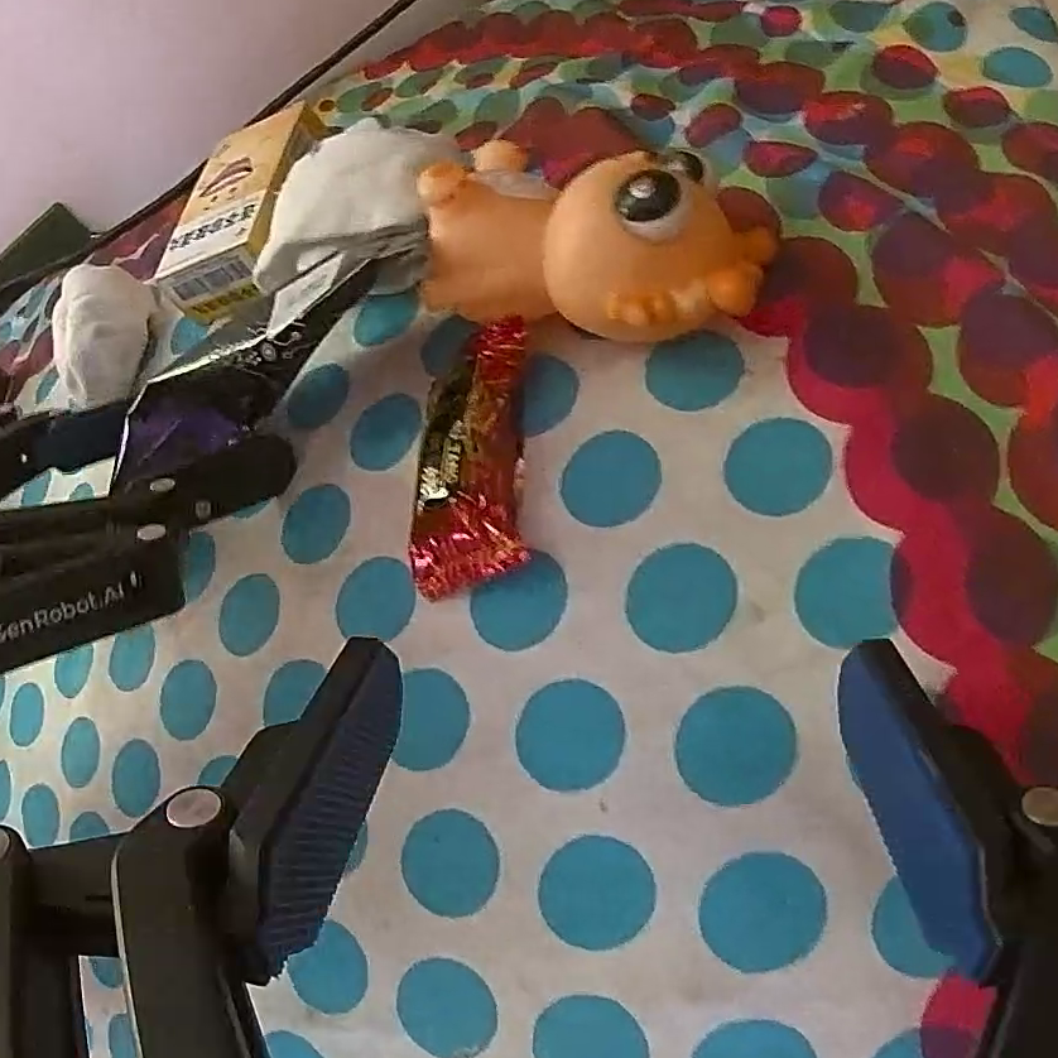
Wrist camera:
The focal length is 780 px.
Does the red candy wrapper at column 462, row 535 fit in 1 cm of space side to side?
nope

Can you tell me which is farther away, the yellow box at column 224, row 227 or the red candy wrapper at column 462, row 535? Tell me briefly.
It's the yellow box.

what is distance of the orange toy at column 636, row 255 to the camera
Tell me briefly.
16.1 cm, roughly.

